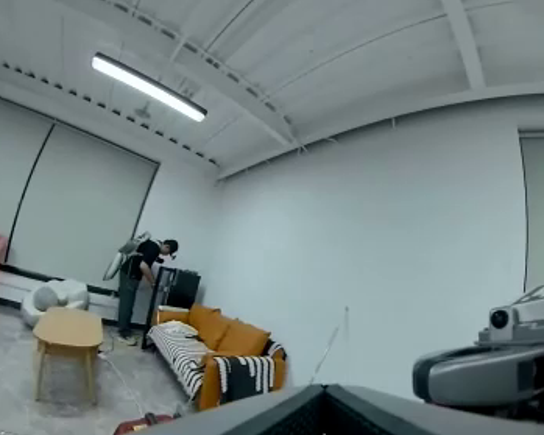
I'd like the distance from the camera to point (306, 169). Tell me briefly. Measured from the camera, point (306, 169) is 2.616 m away.
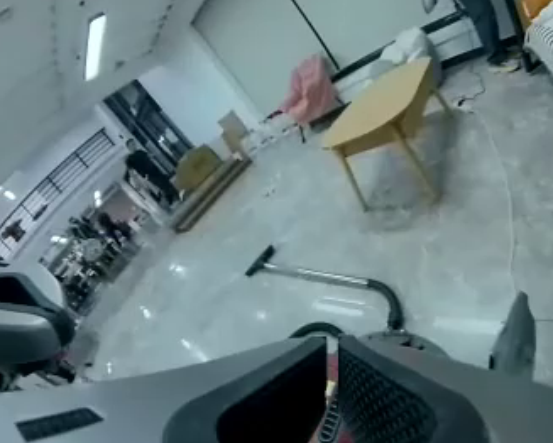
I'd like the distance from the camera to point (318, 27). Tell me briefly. Measured from the camera, point (318, 27) is 2.722 m away.
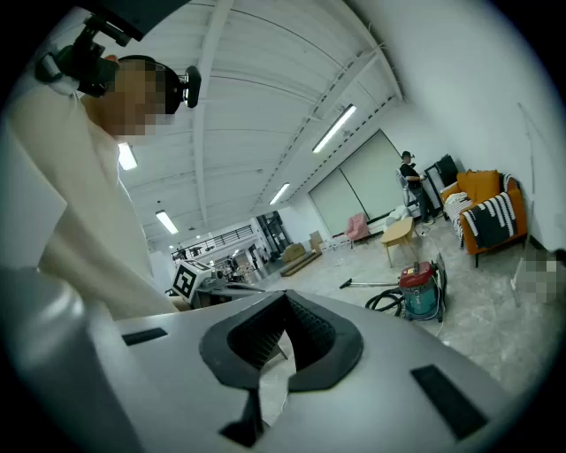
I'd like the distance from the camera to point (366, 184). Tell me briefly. Measured from the camera, point (366, 184) is 3.616 m away.
